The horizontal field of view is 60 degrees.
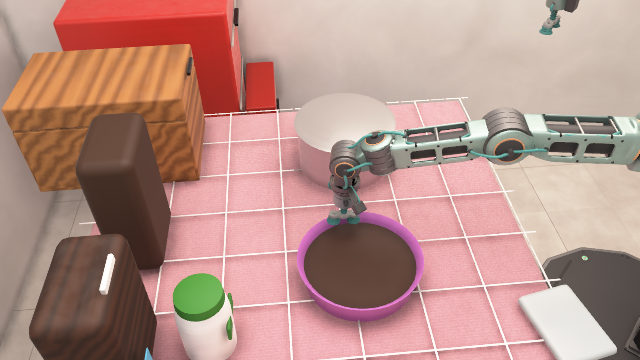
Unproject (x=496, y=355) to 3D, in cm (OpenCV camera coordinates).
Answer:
(36.7, 36.5, 116.1)

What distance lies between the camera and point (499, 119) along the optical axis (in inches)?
44.24

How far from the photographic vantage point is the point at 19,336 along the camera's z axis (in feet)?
6.768

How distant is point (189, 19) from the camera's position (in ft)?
6.211

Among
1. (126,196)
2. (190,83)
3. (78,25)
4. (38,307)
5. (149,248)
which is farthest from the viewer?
(78,25)

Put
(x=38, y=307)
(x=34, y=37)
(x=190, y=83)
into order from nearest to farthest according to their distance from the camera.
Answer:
(x=38, y=307) < (x=190, y=83) < (x=34, y=37)

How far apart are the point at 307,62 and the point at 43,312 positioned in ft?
5.881

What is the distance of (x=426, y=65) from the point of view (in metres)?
2.554

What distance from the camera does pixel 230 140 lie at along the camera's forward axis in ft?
5.608

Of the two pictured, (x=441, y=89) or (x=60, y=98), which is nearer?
(x=60, y=98)

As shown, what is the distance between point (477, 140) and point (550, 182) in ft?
5.545

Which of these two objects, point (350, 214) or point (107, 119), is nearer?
point (107, 119)

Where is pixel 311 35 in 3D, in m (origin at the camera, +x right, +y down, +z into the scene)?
(-0.037, -0.621, 2.402)

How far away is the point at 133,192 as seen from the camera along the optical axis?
1161 millimetres

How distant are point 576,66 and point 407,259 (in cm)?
181.6

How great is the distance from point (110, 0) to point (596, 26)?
6.709 feet

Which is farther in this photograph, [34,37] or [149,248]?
[34,37]

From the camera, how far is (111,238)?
101.8 cm

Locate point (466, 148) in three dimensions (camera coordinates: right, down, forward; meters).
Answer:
(0.301, -0.065, 1.149)

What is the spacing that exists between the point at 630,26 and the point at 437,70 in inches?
34.52

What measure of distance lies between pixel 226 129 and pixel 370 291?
770mm

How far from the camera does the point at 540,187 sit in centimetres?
260.3

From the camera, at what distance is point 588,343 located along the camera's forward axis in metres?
1.153
